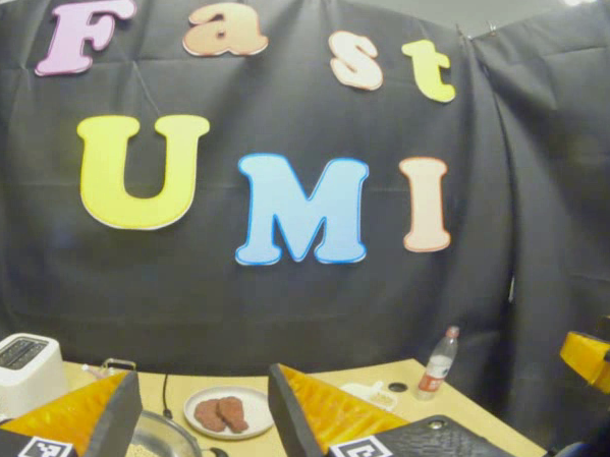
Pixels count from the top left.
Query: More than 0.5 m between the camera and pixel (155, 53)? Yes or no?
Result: Yes.
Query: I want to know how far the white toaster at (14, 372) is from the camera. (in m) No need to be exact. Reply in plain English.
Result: I'd say 0.35 m.
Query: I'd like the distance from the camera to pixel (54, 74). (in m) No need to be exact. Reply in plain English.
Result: It's 0.62 m away.
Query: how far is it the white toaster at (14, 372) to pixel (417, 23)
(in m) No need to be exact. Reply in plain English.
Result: About 1.72 m.
